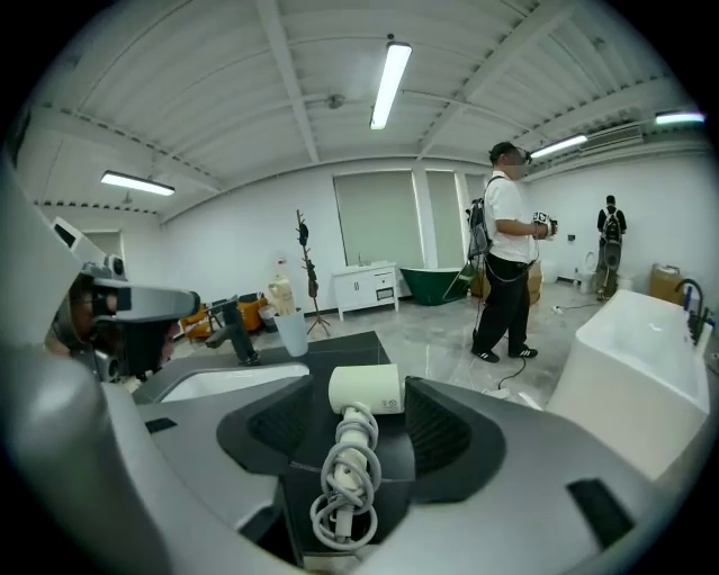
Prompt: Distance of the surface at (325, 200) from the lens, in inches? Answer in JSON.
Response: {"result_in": 106.6}

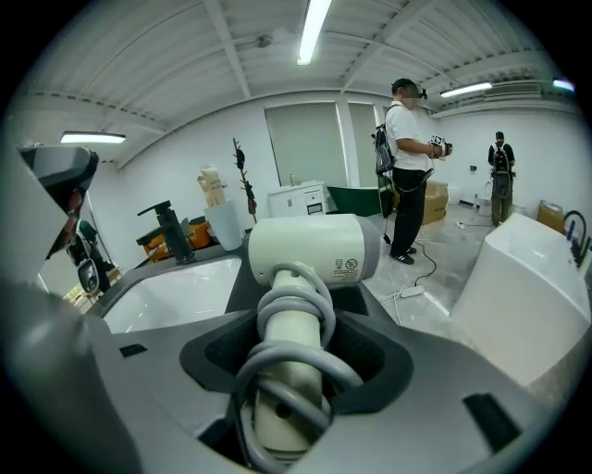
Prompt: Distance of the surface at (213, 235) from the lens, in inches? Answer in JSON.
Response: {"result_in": 91.5}

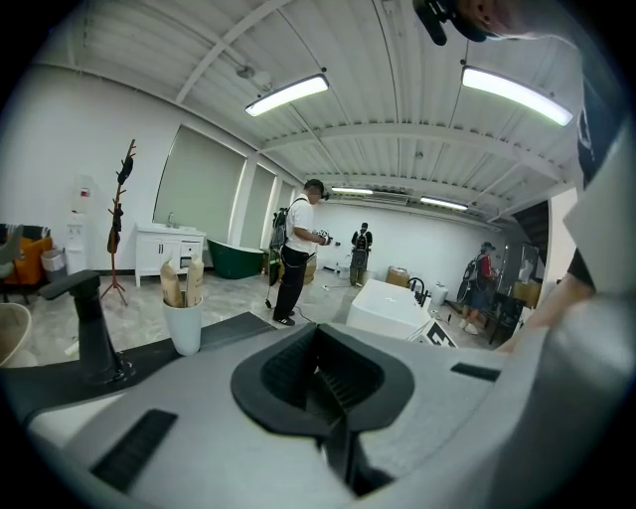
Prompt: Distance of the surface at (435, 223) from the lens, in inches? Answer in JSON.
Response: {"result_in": 142.1}

